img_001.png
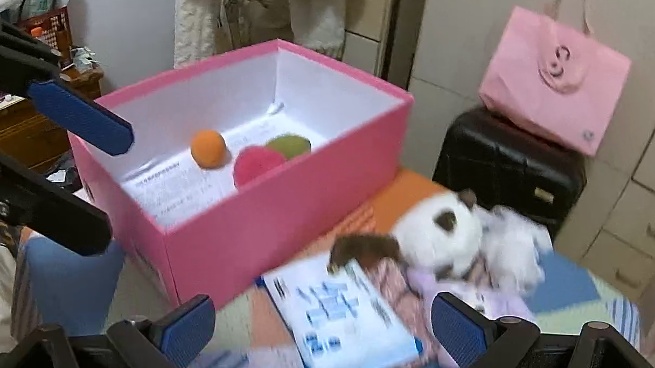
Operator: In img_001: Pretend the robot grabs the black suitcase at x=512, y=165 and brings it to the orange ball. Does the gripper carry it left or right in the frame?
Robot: left
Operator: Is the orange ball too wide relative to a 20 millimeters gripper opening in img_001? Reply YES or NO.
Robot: YES
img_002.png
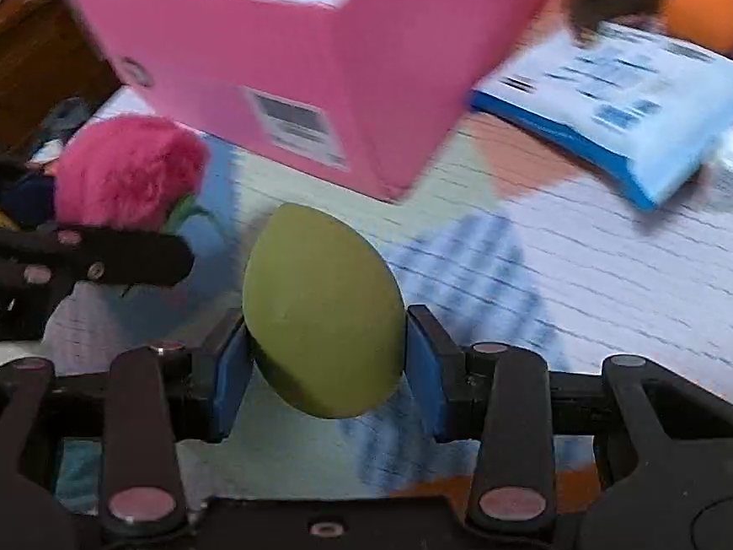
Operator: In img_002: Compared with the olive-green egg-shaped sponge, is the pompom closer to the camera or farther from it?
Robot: farther
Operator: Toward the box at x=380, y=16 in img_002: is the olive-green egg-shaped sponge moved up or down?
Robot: up
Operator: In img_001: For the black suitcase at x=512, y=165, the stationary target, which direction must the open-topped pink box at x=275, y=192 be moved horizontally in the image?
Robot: right
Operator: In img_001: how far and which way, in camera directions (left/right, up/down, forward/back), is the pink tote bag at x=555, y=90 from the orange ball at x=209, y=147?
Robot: right: 657 millimeters, then up: 206 millimeters, then forward: 343 millimeters
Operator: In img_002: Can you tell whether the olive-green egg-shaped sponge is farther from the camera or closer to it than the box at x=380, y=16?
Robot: closer
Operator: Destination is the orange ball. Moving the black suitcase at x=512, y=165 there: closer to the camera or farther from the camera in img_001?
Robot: closer
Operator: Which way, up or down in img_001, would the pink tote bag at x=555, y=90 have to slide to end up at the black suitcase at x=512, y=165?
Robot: down
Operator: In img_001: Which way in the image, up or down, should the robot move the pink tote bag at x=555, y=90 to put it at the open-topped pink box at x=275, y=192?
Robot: down
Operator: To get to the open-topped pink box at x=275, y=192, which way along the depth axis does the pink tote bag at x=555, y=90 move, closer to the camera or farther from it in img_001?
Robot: closer
